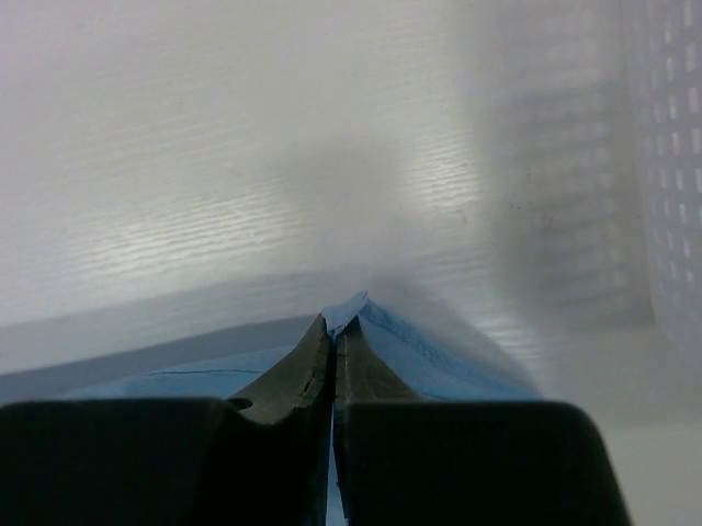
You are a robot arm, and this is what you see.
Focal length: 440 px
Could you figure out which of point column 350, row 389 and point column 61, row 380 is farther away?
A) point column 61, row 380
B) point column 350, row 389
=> A)
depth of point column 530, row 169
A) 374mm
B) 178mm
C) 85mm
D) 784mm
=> B)
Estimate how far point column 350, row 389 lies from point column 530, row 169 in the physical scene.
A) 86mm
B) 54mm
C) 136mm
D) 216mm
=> C)
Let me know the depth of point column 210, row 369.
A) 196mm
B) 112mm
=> A)
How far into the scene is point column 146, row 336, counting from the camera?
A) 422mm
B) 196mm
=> B)
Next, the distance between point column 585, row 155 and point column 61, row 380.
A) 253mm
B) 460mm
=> A)
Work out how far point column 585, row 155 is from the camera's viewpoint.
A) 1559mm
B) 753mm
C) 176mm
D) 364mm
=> C)
